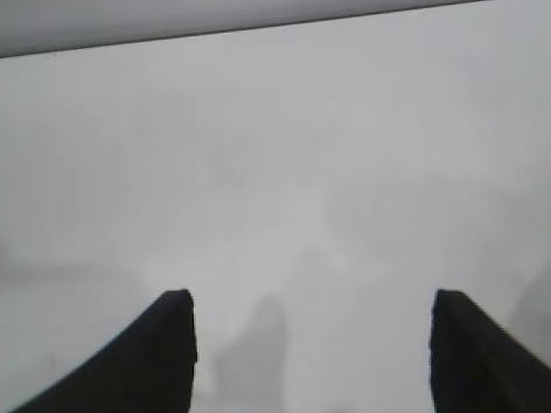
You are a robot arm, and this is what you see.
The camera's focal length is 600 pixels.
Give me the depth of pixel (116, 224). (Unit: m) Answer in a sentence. In this image, the depth of pixel (116, 224) is roughly 0.250 m.
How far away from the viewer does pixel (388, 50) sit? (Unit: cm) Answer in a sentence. Pixel (388, 50) has a depth from the camera of 30.0 cm.
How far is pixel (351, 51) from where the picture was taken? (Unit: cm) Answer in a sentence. Pixel (351, 51) has a depth from the camera of 29.5 cm.
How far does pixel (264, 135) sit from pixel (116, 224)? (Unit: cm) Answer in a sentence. The real-world distance between pixel (116, 224) and pixel (264, 135) is approximately 7.5 cm.
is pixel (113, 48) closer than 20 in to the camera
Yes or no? yes
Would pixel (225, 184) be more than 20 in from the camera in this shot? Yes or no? no
